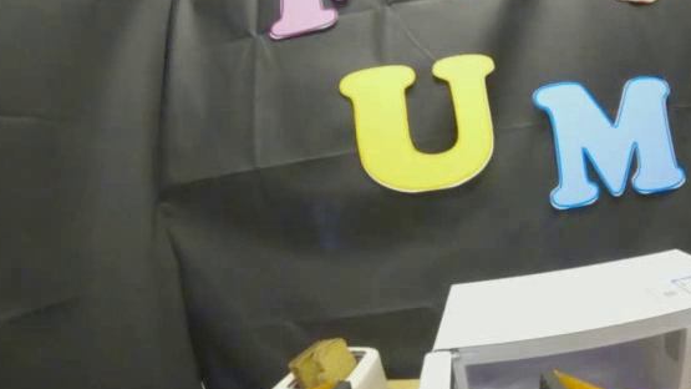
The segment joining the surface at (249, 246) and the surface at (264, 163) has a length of 0.209 m.
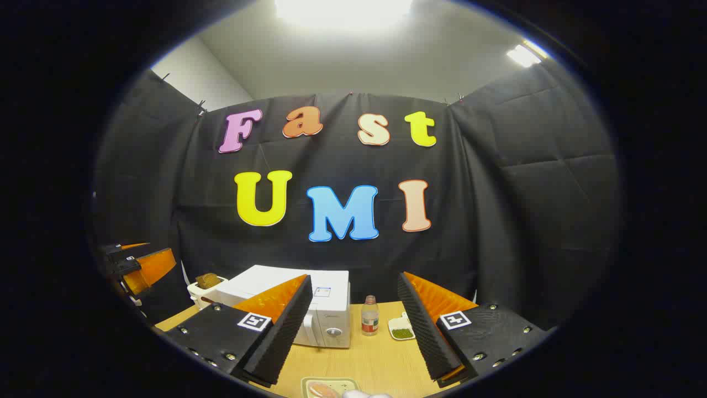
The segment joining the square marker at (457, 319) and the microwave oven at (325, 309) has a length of 0.398 m.
